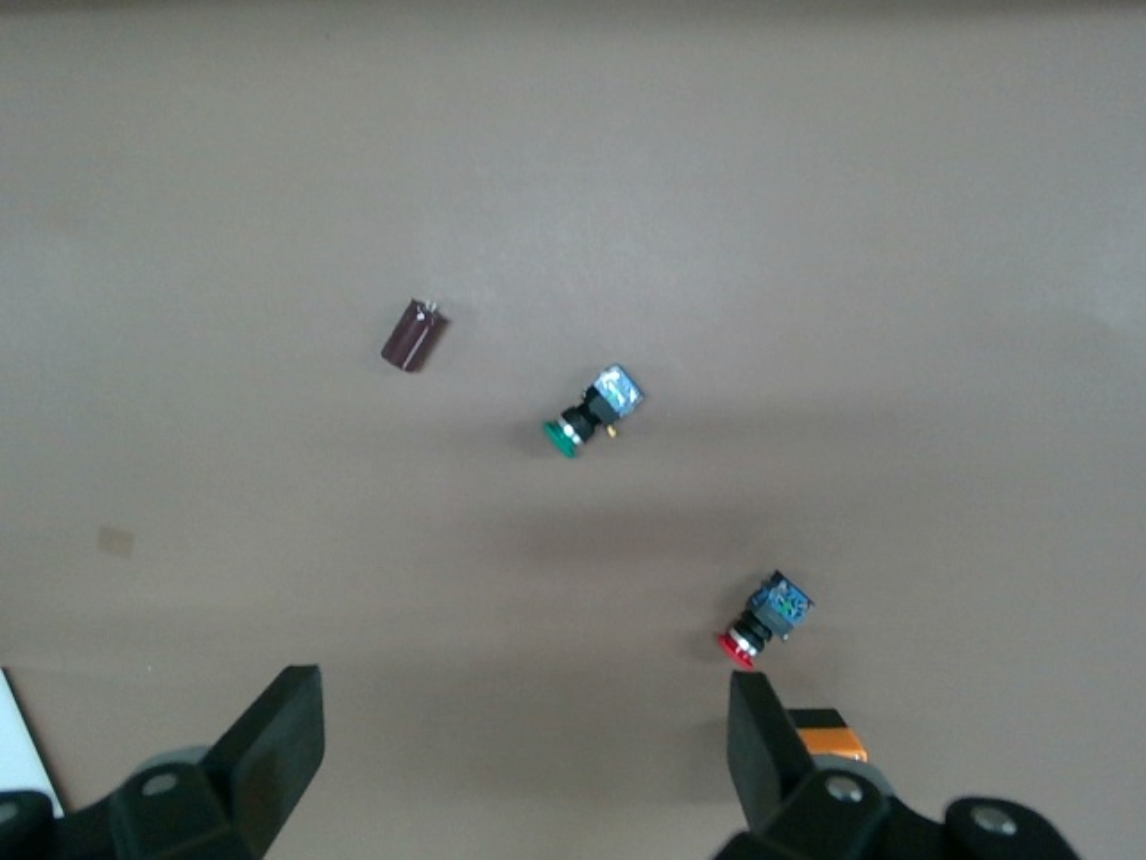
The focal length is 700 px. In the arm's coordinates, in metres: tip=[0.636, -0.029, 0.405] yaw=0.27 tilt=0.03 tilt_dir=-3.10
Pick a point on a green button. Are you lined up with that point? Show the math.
Green button: at (586, 414)
Where the gripper would land: (575, 456)
Offset right in the picture: about 0.010 m
Offset up in the picture: about 0.033 m
Picture right, in the arm's axes = (cos(yaw), sin(yaw)) = (cos(0.27), sin(0.27)) = (0.964, 0.267)
Picture up, in the arm's axes = (-sin(yaw), cos(yaw)) = (-0.267, 0.964)
Move = offset right * picture right + offset up * picture up = 0.010 * (0.964, 0.267) + 0.033 * (-0.267, 0.964) = (0.001, 0.034) m
Goal = tip + move = (0.636, -0.029) + (0.001, 0.034) = (0.637, 0.005) m
Length of the move = sqrt(0.001^2 + 0.034^2) = 0.034 m
Lined up (within 0.02 m)? 0.034 >= 0.02, so no
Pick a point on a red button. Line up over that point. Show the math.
Red button: at (761, 624)
Where the gripper would land: (575, 456)
Offset right in the picture: about 0.149 m
Offset up in the picture: about -0.140 m
Picture right, in the arm's axes = (cos(yaw), sin(yaw)) = (cos(0.27), sin(0.27)) = (0.964, 0.267)
Picture up, in the arm's axes = (-sin(yaw), cos(yaw)) = (-0.267, 0.964)
Move = offset right * picture right + offset up * picture up = 0.149 * (0.964, 0.267) + (-0.140) * (-0.267, 0.964) = (0.181, -0.095) m
Goal = tip + move = (0.636, -0.029) + (0.181, -0.095) = (0.817, -0.124) m
Length of the move = sqrt(0.181^2 + (-0.095)^2) = 0.204 m
Lined up to begin with (within 0.02 m)? 0.204 >= 0.02, so no
